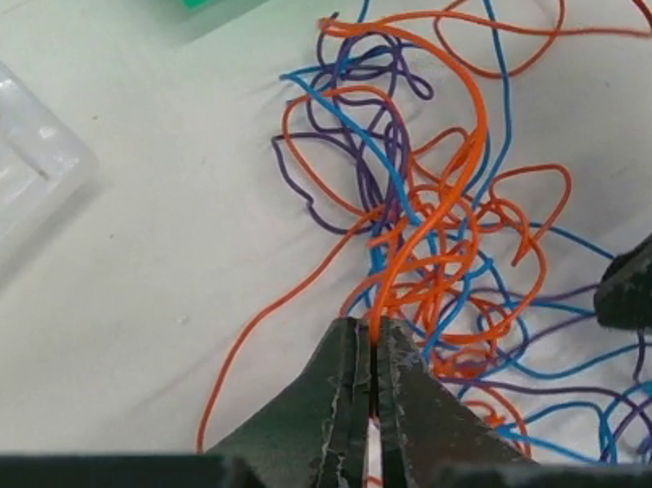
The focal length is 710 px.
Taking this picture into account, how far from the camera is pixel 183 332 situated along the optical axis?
24.4cm

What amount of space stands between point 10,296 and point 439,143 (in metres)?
0.159

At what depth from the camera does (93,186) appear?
0.258 meters

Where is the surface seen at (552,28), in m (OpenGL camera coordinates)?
(0.089, 0.086, -0.279)

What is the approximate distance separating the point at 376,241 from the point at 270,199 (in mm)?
41

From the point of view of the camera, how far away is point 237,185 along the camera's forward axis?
0.850ft

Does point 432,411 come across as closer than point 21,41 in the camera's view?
Yes

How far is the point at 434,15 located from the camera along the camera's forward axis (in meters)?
0.279

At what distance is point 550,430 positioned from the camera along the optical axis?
236 millimetres

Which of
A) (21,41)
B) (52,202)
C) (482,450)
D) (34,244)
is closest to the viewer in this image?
(482,450)

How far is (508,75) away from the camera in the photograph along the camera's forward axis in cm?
27.3

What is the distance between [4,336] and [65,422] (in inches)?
1.42

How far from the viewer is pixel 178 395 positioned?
0.238 metres

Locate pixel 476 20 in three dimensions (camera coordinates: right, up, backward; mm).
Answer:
(58, 88, -278)

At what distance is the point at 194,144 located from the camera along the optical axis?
0.863ft

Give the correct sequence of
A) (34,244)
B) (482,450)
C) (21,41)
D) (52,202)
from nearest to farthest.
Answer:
(482,450)
(52,202)
(34,244)
(21,41)

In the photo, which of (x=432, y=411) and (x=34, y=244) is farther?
(x=34, y=244)

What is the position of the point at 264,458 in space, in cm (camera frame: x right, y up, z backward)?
(-0.7, -2.4, -7.8)

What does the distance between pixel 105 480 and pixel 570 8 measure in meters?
0.288

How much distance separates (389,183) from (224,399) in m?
0.095

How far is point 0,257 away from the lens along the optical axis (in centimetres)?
22.5

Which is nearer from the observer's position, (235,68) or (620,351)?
(620,351)

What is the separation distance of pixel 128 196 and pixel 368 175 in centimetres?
8.5
